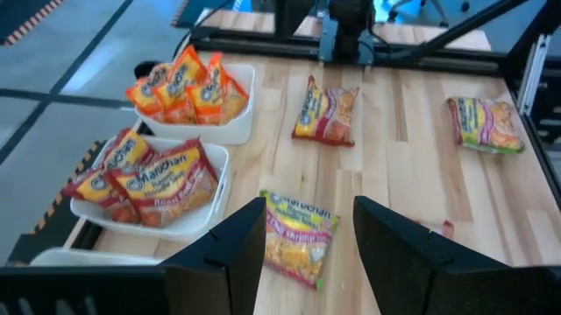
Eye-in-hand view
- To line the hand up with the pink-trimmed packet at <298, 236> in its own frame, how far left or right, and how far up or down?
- Right by 1 centimetre and down by 19 centimetres.
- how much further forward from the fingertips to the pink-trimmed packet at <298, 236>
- About 25 centimetres.
